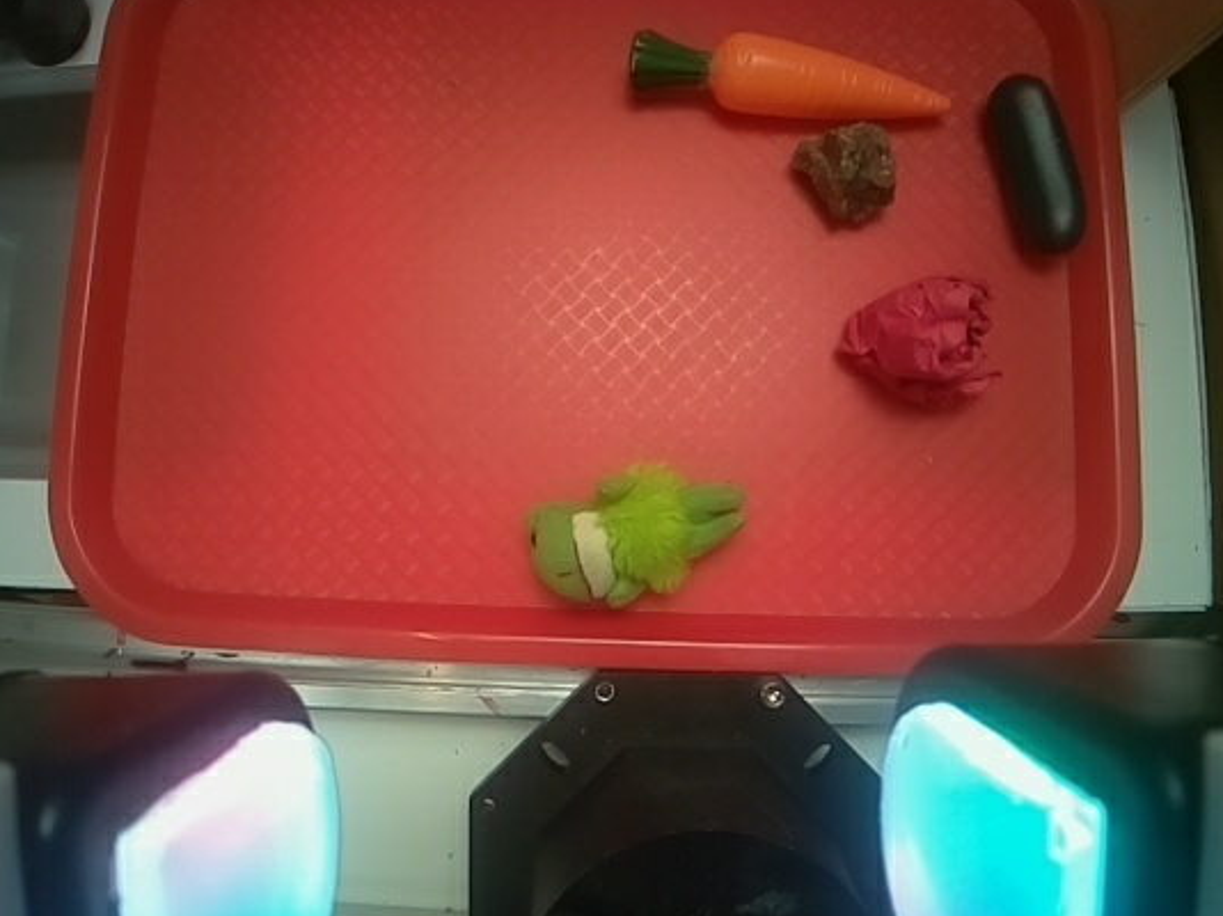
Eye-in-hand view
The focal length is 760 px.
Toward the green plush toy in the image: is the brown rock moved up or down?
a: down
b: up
a
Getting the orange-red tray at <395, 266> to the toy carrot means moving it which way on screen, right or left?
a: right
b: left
a
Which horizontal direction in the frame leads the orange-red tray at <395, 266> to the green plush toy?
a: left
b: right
b
